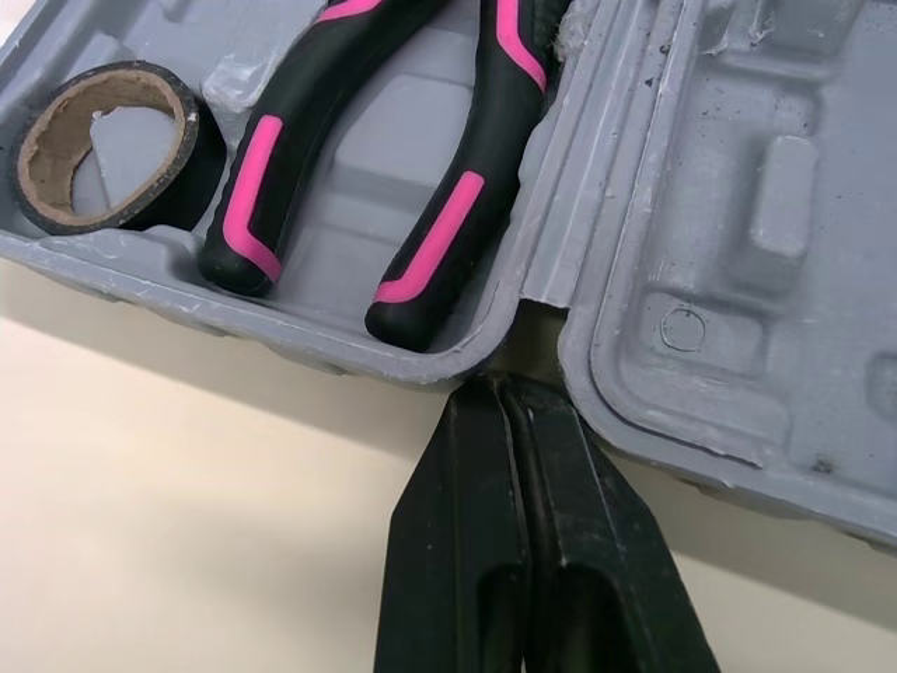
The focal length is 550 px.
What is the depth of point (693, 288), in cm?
9.8
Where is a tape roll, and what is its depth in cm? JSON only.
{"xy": [51, 147], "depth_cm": 11.8}
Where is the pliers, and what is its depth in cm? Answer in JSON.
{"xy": [353, 35], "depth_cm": 11.3}
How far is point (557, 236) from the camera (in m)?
0.08
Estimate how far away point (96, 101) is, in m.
0.12
